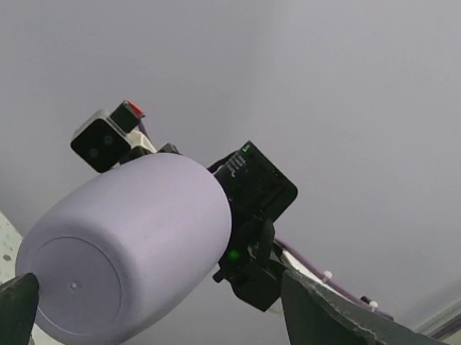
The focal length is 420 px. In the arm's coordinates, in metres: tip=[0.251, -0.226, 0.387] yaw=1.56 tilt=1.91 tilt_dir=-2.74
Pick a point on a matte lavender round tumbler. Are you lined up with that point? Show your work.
Matte lavender round tumbler: at (130, 242)
Spot straight below the gripper: (112, 315)
Offset right in the picture ~ -0.017 m (as if seen from straight overhead; perspective puts the point's pixel right of the landing spot)
Offset up in the picture ~ 0.004 m
Picture right, in the arm's axes = (cos(yaw), sin(yaw)) = (cos(1.56), sin(1.56)) = (0.011, 1.000)
Picture up, in the arm's axes = (-sin(yaw), cos(yaw)) = (-1.000, 0.011)
Move = offset right * picture right + offset up * picture up = -0.017 * (0.011, 1.000) + 0.004 * (-1.000, 0.011) = (-0.004, -0.017) m
Goal = tip + move = (0.251, -0.226) + (-0.004, -0.017) = (0.247, -0.243) m
Length of the move = sqrt((-0.004)**2 + (-0.017)**2) = 0.017 m
Lined up (within 0.02 m)? 0.017 < 0.02, so yes
